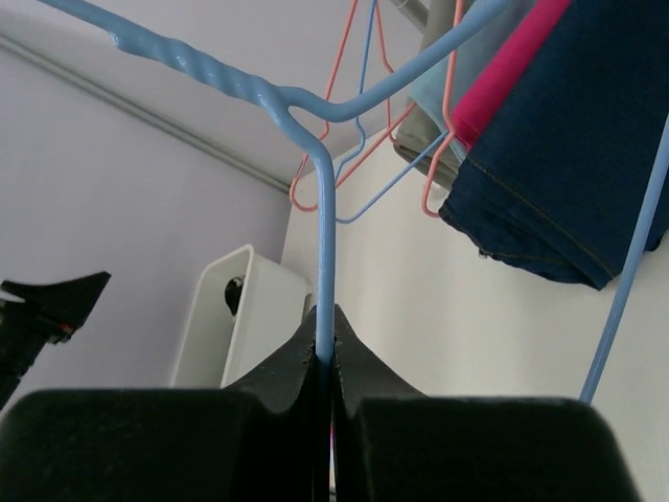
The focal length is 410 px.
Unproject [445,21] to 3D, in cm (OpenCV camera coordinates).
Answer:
(11.8, -24.6, 42.9)

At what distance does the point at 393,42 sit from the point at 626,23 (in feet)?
1.677

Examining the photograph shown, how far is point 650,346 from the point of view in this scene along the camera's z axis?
0.397 metres

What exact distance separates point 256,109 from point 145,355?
1.945 feet

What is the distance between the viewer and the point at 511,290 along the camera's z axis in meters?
0.533

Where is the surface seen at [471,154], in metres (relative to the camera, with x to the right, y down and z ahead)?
(0.110, -0.080, 0.327)

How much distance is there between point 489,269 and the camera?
57.0 cm

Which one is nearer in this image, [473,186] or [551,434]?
[551,434]

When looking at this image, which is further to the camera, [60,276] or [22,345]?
[60,276]

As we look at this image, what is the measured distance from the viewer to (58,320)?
0.522 m

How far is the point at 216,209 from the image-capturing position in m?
1.058

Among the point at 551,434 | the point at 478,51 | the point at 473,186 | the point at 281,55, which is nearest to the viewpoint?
the point at 551,434

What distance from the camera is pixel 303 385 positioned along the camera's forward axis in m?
0.081

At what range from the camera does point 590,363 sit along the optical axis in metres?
0.433

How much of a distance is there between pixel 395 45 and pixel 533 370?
0.581 metres

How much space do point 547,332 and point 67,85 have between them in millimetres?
1034

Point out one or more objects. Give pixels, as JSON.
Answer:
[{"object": "bare hanger", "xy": [326, 231]}]

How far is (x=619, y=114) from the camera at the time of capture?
0.305m
